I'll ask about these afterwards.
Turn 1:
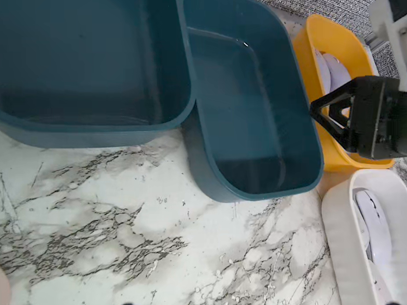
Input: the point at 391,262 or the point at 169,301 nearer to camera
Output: The point at 169,301
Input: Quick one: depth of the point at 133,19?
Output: 0.344 m
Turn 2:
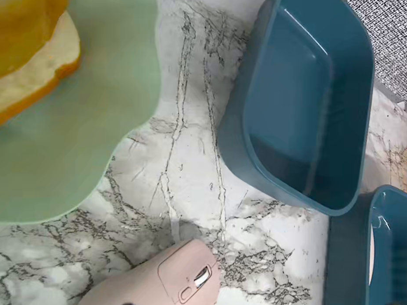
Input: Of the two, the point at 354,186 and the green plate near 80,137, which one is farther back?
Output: The point at 354,186
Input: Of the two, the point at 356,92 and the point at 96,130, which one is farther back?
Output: The point at 356,92
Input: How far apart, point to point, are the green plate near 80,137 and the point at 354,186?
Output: 0.253 m
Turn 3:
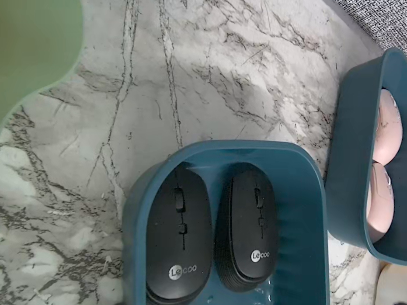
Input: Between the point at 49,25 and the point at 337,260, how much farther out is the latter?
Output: 0.194 m
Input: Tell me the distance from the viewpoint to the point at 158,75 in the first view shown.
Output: 0.326 m
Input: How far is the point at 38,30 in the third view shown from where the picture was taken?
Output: 0.156 m
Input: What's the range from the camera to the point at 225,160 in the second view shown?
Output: 0.278 m
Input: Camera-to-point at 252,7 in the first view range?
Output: 0.370 m
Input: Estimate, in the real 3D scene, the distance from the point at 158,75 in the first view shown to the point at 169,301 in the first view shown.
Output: 0.211 m
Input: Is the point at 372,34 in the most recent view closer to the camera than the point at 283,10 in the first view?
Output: Yes
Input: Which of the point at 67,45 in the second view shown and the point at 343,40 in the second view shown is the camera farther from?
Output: The point at 343,40 in the second view shown
